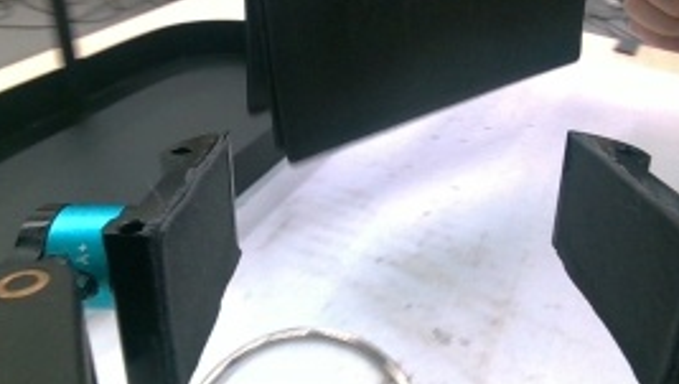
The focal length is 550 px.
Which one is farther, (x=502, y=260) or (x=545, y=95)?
(x=545, y=95)

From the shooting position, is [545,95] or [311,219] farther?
[545,95]

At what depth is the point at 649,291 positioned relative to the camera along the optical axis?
0.261 ft

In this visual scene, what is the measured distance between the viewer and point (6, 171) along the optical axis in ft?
1.04

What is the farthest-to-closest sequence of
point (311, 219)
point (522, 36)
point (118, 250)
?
point (311, 219) → point (522, 36) → point (118, 250)

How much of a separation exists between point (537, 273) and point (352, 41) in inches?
5.78

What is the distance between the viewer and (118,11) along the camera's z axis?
2.16 m

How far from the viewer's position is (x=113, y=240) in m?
0.07

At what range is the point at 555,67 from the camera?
0.29 meters

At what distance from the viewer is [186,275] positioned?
0.08 m

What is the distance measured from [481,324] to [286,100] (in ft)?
0.43

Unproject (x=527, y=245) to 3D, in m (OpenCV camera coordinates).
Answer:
(0.100, 0.028, 0.292)

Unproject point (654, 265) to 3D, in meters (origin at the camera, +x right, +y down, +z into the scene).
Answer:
(0.045, 0.011, 0.079)

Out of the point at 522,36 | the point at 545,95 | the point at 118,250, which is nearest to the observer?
the point at 118,250

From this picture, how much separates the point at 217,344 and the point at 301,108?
10.5 cm

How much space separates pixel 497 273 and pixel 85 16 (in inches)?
87.13

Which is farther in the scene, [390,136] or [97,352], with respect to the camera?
[390,136]

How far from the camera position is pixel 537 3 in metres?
0.27

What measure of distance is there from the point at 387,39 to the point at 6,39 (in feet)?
6.75

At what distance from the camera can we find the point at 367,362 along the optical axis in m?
0.23

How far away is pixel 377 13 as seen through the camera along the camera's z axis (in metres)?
0.23

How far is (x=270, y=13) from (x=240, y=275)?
0.12 meters

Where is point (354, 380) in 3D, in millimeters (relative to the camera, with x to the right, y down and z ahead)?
(6, 74, 222)
